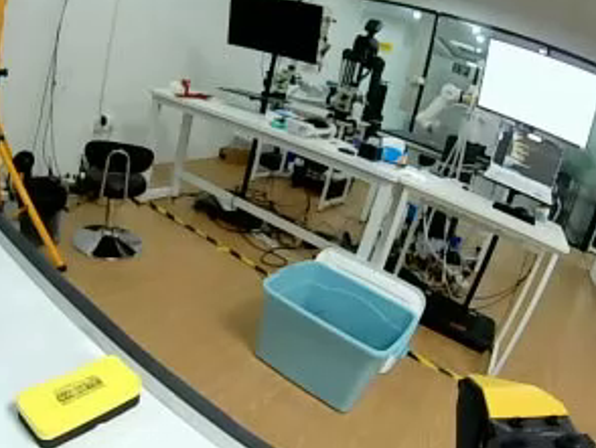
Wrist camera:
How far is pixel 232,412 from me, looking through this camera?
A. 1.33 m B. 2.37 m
A
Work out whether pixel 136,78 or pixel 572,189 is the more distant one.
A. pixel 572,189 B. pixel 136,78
A
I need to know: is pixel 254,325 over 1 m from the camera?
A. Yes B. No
A
